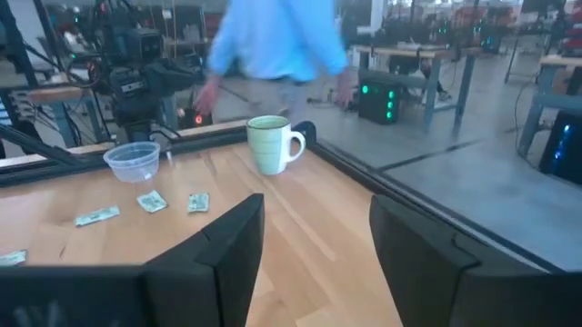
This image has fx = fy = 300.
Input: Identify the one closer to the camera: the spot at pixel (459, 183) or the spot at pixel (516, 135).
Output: The spot at pixel (459, 183)
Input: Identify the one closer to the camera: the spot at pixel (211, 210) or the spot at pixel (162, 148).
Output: The spot at pixel (211, 210)
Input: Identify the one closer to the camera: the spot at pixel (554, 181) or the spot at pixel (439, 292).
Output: The spot at pixel (439, 292)
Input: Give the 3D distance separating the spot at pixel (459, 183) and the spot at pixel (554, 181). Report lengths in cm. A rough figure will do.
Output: 74 centimeters
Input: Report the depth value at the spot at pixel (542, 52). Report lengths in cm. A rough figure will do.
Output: 274 centimeters
